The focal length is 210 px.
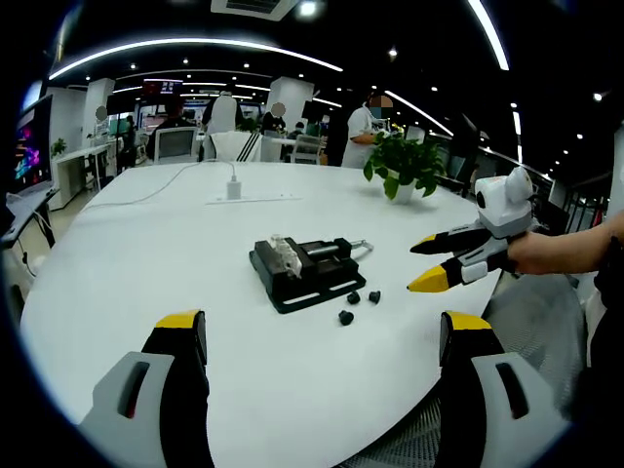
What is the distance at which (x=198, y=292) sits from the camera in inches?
9.08

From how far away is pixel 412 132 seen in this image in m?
4.794

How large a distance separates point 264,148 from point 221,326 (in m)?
1.193

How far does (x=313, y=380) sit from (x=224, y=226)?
0.341m

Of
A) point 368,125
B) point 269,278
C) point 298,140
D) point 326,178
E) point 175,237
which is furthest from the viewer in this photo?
point 298,140

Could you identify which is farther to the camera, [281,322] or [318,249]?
[318,249]

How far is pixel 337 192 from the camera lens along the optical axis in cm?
78.9

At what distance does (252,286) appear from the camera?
0.269 meters

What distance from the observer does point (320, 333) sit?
8.60 inches

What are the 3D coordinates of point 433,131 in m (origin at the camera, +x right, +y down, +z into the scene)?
(3.276, -2.769, 4.824)

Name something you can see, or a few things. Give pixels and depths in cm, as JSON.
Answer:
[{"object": "black vise", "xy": [309, 273], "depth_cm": 27.0}]

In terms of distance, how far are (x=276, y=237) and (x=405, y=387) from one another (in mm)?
259

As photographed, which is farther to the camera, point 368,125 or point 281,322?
point 368,125

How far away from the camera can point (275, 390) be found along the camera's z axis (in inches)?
5.69

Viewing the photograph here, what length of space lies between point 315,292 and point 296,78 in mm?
6178

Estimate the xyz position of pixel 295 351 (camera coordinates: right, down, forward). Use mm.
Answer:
(-25, 133, 191)

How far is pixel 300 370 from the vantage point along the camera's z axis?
0.561ft

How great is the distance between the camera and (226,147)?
41.09 inches
